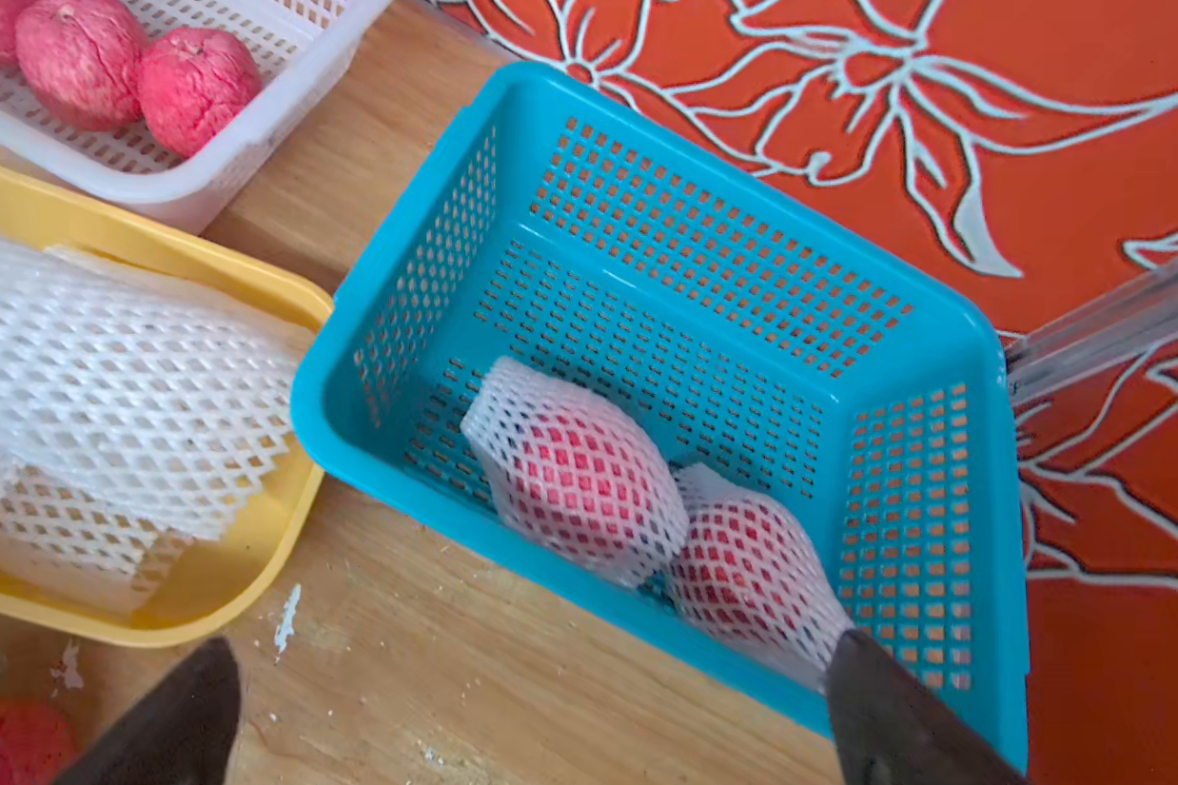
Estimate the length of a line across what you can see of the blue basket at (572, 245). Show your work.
Actual size ≈ 35.4 cm
Opposite edges: (377, 236), (1023, 584)
Size in pixels = √((1023 - 377)² + (584 - 236)²) = 734 px
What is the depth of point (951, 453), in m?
0.368
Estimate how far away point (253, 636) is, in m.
0.309
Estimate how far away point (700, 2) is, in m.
0.483
